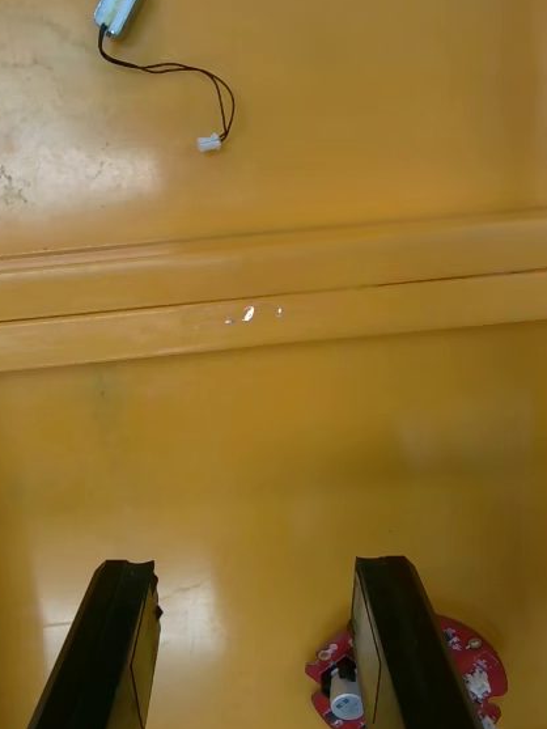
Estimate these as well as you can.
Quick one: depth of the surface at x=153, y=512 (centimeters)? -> 23.8 cm.
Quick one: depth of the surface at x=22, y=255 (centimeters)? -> 20.9 cm.
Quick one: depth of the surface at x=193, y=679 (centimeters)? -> 26.0 cm.
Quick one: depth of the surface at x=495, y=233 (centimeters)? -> 15.2 cm.
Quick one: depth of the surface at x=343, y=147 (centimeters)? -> 20.5 cm.
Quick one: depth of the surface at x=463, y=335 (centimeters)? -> 22.6 cm.
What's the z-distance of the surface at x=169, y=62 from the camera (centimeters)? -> 19.4 cm.
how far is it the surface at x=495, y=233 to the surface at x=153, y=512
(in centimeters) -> 18.3 cm.
